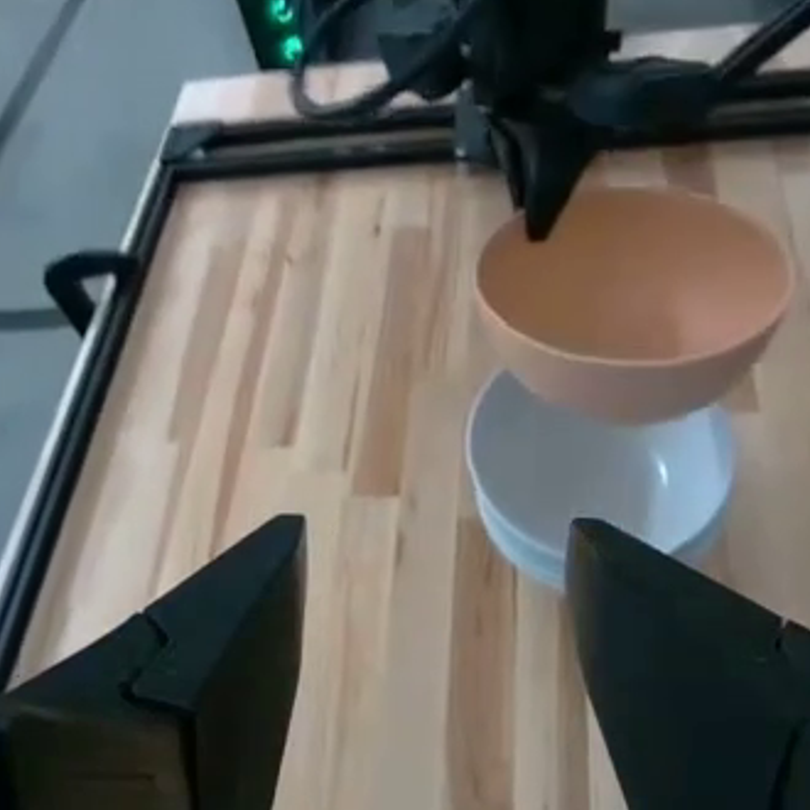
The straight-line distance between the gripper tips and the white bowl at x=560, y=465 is 41 cm.
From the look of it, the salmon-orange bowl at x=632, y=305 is 43 cm from the camera.
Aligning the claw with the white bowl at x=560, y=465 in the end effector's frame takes 10 cm right and 14 cm down.
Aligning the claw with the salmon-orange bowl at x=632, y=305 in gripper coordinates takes 13 cm right and 3 cm down.
